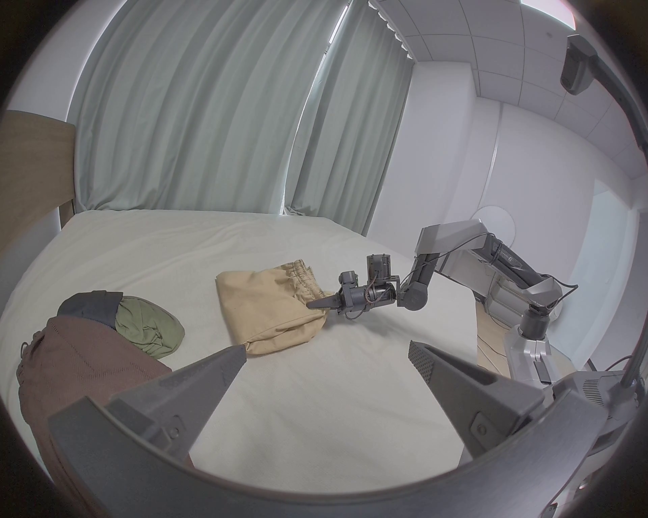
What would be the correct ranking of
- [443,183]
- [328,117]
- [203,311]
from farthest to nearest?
[443,183], [328,117], [203,311]

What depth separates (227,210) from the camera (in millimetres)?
1122

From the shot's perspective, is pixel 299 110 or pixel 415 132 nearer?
pixel 299 110

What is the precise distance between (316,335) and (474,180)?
289.7cm

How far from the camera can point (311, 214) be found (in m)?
1.672

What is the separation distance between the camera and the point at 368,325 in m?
0.426

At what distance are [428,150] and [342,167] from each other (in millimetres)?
1126

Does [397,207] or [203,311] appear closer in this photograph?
[203,311]

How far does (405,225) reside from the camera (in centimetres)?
204.7

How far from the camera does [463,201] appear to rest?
2001mm

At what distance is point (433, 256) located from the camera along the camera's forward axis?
349mm

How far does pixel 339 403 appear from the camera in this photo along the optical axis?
0.755 feet

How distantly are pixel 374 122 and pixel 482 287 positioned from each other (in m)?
2.602

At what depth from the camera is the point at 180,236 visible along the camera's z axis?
558 mm

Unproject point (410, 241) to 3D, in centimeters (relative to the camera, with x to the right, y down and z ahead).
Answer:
(108.0, -22.2, 204.1)

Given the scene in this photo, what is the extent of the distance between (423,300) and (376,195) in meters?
2.066

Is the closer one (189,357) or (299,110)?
(189,357)

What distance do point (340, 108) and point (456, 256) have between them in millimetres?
2377

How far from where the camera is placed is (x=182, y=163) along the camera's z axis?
30.57 inches

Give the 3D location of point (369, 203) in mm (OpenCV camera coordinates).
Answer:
(585, -718, 2137)

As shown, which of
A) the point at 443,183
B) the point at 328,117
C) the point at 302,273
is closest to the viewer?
the point at 302,273

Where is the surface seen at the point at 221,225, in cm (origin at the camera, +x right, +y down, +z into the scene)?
(-51.7, -17.3, 79.7)

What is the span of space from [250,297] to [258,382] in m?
0.170
